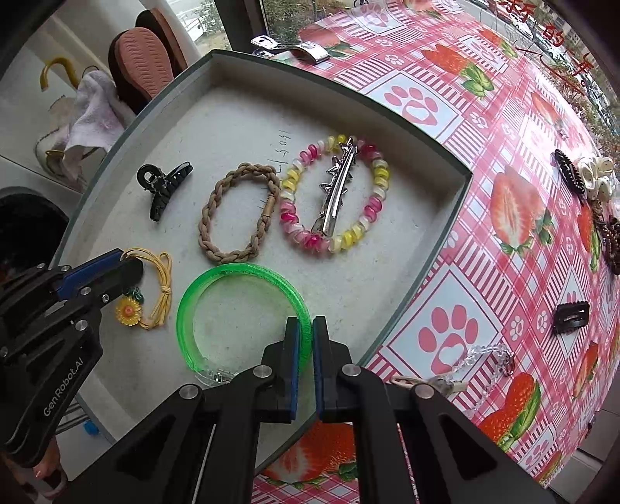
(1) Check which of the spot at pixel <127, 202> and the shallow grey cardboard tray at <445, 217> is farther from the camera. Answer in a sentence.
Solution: That would be the spot at pixel <127, 202>.
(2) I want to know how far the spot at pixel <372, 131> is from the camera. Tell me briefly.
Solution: Estimated at 12.6 centimeters.
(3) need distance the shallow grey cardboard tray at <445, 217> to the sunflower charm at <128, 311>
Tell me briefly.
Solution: Just about 20.6 centimeters.
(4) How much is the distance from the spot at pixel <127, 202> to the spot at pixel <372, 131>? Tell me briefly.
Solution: 18.7 centimeters
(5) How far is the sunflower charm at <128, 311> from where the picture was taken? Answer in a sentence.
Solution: I'd estimate 12.9 centimeters.
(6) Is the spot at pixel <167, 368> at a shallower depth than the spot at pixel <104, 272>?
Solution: no
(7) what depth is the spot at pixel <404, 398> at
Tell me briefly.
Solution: Maybe 6.4 centimeters.
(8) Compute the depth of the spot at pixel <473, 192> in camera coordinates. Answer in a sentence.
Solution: It's 13.6 centimeters away.
